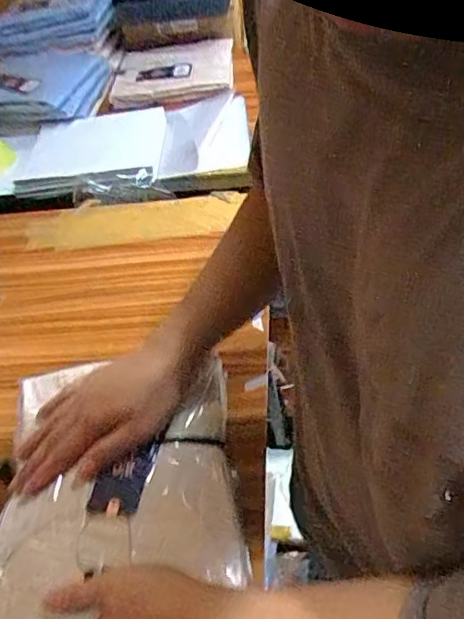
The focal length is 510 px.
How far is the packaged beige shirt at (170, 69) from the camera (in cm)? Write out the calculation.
Edge pixels: (110, 90), (234, 71)
True size ≈ 27.6 cm
Apparent size = √((234 − 110)² + (90 − 71)²) = 125 px
Distance from the camera = focal length × true size ÷ apparent size = 510 × 27.6 ÷ 125 = 112.6 cm
